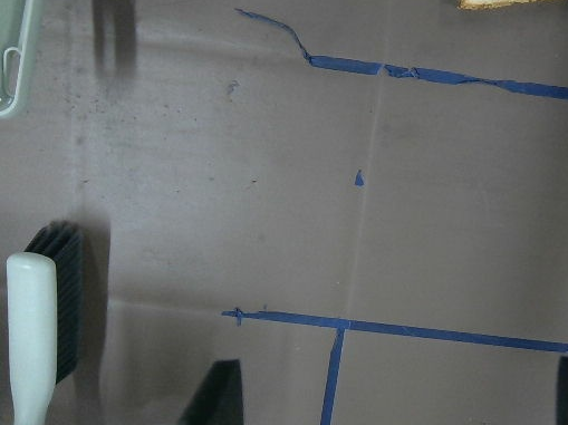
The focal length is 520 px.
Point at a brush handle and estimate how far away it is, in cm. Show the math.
Position in the image: (30, 272)
Edge pixels: (9, 351), (56, 351)
Span in the image = 56 - 9 = 47 px
True span ≈ 3.8 cm
Depth = focal length * true span / span in the image = 520 * 3.8 / 47 = 42.0 cm
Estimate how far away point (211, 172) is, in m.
0.45
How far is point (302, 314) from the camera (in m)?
0.49
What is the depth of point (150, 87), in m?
0.43
